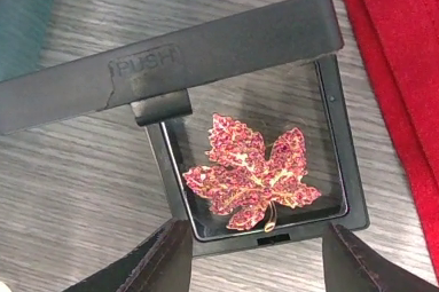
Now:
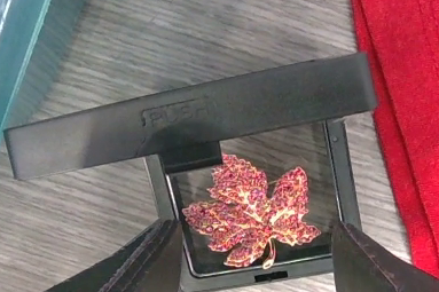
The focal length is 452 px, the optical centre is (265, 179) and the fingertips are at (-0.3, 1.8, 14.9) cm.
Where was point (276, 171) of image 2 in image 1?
[274, 122]
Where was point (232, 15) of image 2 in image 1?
out of view
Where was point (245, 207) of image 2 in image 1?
[244, 170]
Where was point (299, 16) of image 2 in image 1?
out of view
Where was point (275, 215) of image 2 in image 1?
[274, 177]
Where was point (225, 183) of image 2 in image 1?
[222, 145]
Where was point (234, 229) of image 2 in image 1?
[234, 192]
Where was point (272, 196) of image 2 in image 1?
[270, 158]
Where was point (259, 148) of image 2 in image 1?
[251, 99]
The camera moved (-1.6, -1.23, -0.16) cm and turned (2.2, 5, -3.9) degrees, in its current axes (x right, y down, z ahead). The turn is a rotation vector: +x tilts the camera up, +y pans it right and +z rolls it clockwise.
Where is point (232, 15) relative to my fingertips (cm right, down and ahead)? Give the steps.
Same point in image 1: out of view, so can't triangulate
Estimated depth ≈ 15.1 cm
Right of the camera = (x - centre x) * depth / focal length = (232 - 265) * 15.1 / 452 = -1.1 cm
Down from the camera = (y - centre y) * depth / focal length = (15 - 179) * 15.1 / 452 = -5.5 cm
Offset = (right, down, depth) - fingertips = (-1.1, -5.5, 15.1) - (-0.3, 1.8, 14.9) = (-0.8, -7.3, 0.2) cm
If I closed now, would that point be between the fingertips? no
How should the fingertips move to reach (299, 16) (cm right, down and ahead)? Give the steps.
Same point in image 1: out of view, so can't triangulate
Estimated depth ≈ 15.0 cm
Right of the camera = (x - centre x) * depth / focal length = (299 - 265) * 15.0 / 452 = 1.1 cm
Down from the camera = (y - centre y) * depth / focal length = (16 - 179) * 15.0 / 452 = -5.4 cm
Offset = (right, down, depth) - fingertips = (1.1, -5.4, 15.0) - (-0.3, 1.8, 14.9) = (1.4, -7.2, 0.1) cm
If I closed now, would that point be between the fingertips? no
